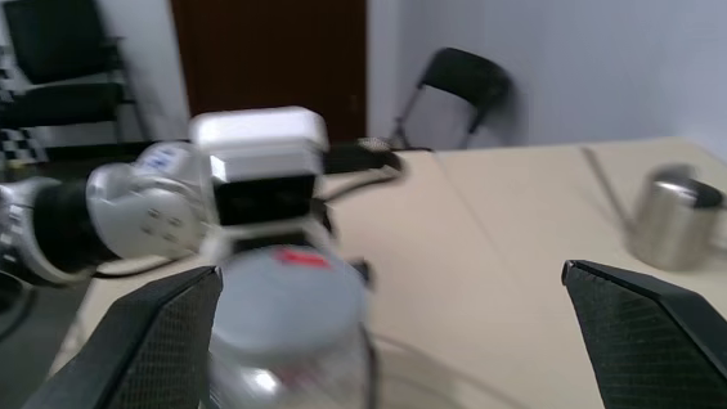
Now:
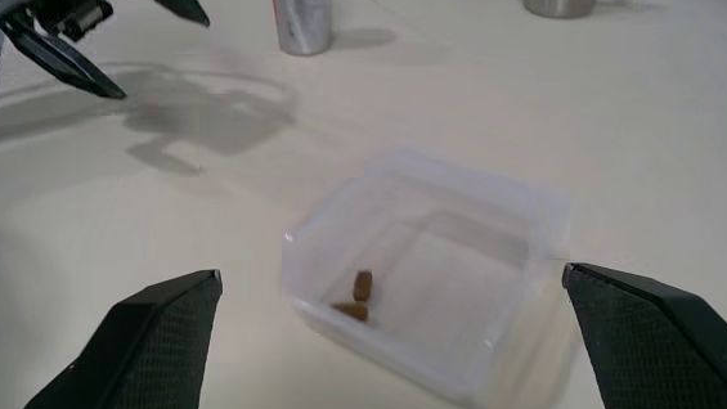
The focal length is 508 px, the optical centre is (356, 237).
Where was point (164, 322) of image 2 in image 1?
on the gripper
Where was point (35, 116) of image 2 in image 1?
hidden
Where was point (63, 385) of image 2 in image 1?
on the gripper
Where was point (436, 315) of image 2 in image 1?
out of view
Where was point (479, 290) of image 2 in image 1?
out of view
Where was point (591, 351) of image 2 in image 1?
on the gripper
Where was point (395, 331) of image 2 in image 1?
out of view
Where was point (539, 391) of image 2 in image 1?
out of view
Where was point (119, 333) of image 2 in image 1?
on the gripper
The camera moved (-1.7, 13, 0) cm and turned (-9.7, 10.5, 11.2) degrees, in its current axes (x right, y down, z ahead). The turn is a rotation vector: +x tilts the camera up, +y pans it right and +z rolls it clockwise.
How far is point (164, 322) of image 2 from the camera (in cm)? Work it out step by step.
Match in image 1: it moves with the camera, so can't triangulate
Depth: about 7.4 cm
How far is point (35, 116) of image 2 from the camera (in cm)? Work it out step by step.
Match in image 1: hidden, so can't triangulate
Depth: about 41.3 cm
